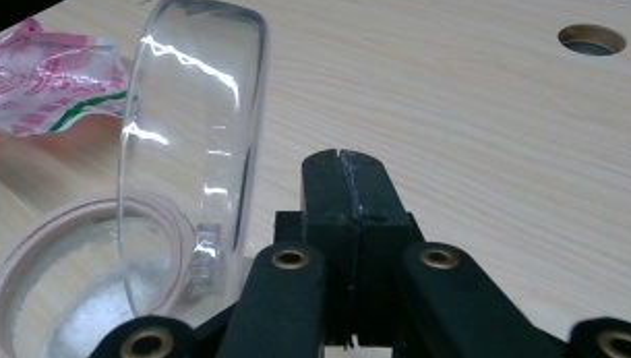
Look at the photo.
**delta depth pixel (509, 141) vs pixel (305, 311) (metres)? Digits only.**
0.239

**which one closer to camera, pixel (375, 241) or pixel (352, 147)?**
pixel (375, 241)

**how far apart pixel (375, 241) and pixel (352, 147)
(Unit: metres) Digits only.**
0.232

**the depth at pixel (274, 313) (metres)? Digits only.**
0.062

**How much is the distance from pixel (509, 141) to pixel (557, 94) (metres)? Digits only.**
0.066

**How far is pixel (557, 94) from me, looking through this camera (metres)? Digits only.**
0.330

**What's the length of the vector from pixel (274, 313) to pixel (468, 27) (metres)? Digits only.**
0.397

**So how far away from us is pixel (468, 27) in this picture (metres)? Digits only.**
0.399

